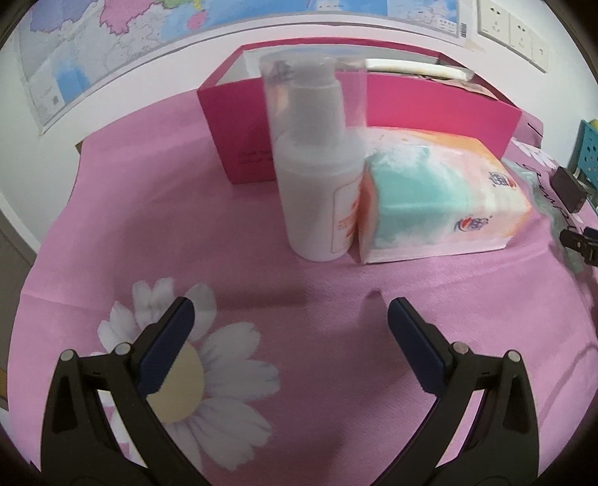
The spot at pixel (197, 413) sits 86 mm from the camera.
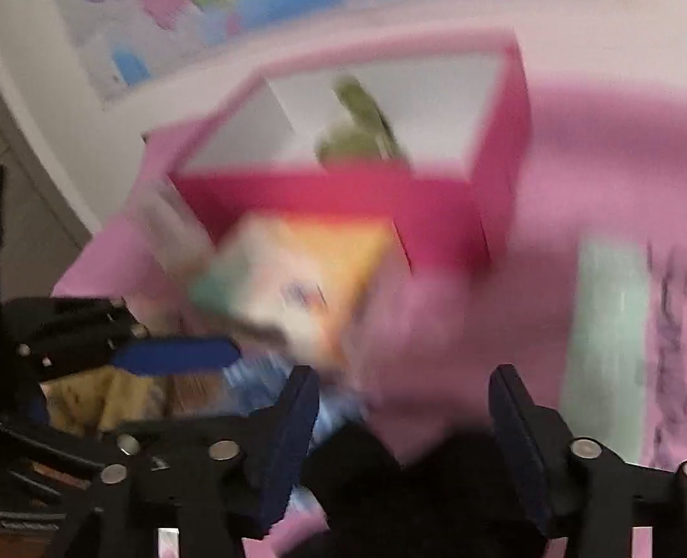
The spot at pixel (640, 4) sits 188 mm from the camera.
